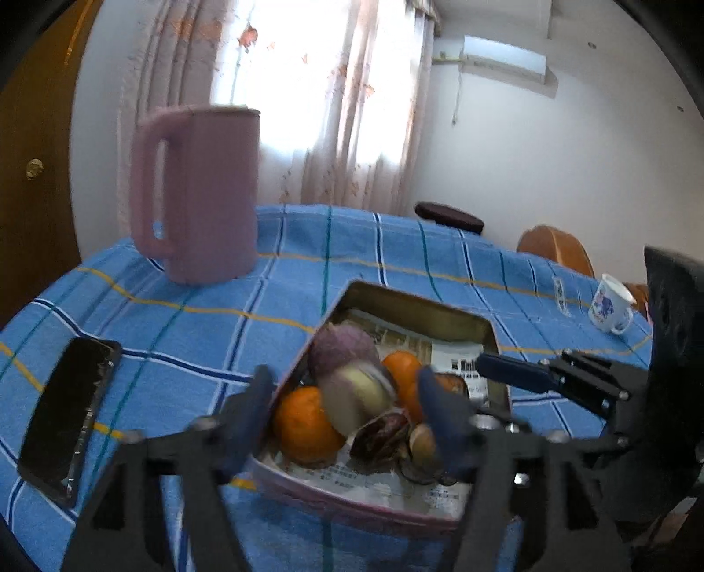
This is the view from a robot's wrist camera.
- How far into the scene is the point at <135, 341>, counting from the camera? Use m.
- The camera is 0.192 m from the point at <135, 341>.
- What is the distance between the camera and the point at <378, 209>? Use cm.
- I'd say 209.0 cm.
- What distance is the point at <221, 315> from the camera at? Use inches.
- The depth is 9.8 in.
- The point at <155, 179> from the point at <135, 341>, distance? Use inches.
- About 6.1 in.
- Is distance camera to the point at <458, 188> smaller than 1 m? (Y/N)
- N
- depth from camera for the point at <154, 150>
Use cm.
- Its depth is about 17.4 cm.
